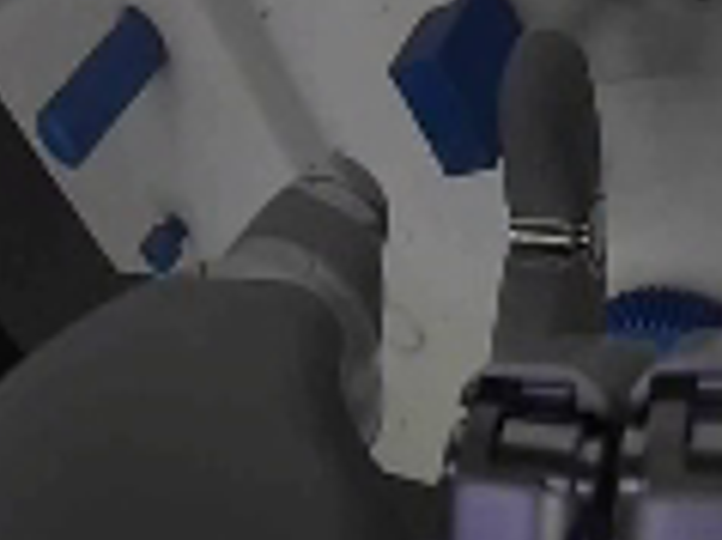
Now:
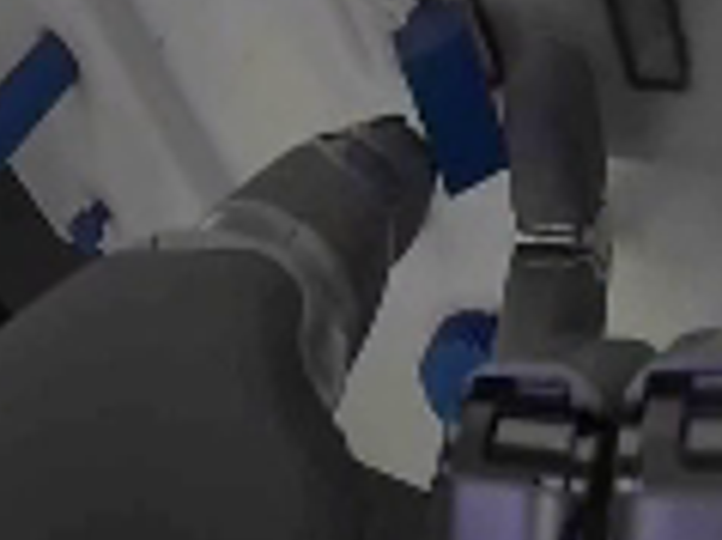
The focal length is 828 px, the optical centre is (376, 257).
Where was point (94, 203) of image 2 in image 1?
[168, 218]
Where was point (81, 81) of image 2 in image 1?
[168, 66]
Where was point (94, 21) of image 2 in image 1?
out of view
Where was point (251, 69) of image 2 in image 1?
[388, 27]
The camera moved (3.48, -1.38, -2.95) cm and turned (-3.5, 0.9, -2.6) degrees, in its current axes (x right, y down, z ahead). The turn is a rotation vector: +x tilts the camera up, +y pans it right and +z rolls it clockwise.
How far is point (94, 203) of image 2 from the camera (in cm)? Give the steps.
In image 1: (168, 218)
Lens distortion: too large to triangulate
Depth ≈ 30.5 cm
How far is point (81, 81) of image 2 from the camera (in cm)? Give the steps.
In image 1: (168, 66)
Lens distortion: too large to triangulate
Depth ≈ 24.8 cm
